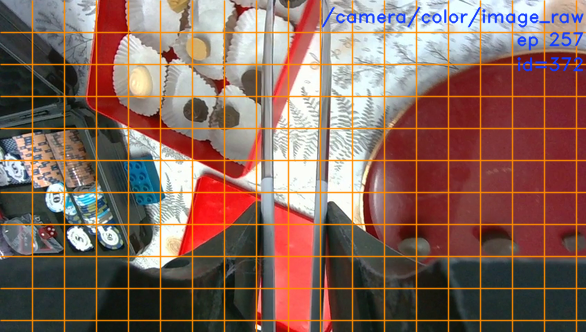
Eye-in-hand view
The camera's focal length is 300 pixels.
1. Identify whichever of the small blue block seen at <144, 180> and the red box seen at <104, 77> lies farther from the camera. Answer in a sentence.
The small blue block is the more distant one.
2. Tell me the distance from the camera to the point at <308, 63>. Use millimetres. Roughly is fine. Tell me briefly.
Somewhere near 326 mm.
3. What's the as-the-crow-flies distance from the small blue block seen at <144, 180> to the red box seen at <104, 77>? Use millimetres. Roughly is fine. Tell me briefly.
approx 135 mm
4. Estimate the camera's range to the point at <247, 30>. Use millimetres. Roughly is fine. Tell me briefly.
About 315 mm.
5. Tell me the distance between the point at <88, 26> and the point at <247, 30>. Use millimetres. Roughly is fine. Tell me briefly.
Roughly 214 mm in a straight line.
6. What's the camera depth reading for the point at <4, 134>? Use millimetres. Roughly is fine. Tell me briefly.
385 mm from the camera.
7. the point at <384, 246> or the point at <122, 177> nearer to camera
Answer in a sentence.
The point at <384, 246> is closer to the camera.
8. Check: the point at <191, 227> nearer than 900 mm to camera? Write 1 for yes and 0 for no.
1
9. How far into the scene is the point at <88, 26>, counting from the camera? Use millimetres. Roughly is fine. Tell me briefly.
366 mm or so.
